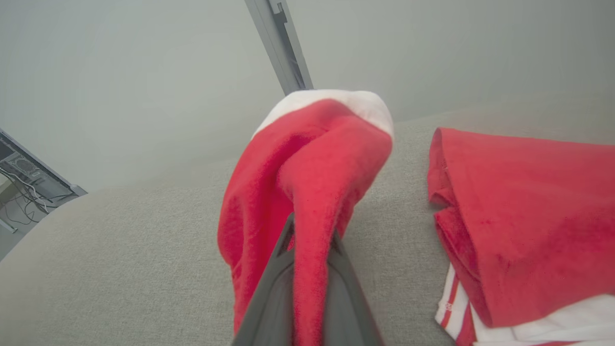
The distance between the lens and pixel (x=504, y=210) is seven inches.
The distance between the lens and pixel (x=550, y=35) is thirteen inches.
Pixel (x=443, y=4) appears at a camera distance of fourteen inches.
The actual distance between pixel (x=213, y=342) and pixel (x=504, y=210) is close to nine inches.
From the viewpoint of this photo, pixel (x=369, y=8) is fourteen inches away.
With pixel (x=213, y=342) set to zero depth, pixel (x=485, y=128) sits at three inches.
The camera sees pixel (x=351, y=55) at a depth of seventeen inches.
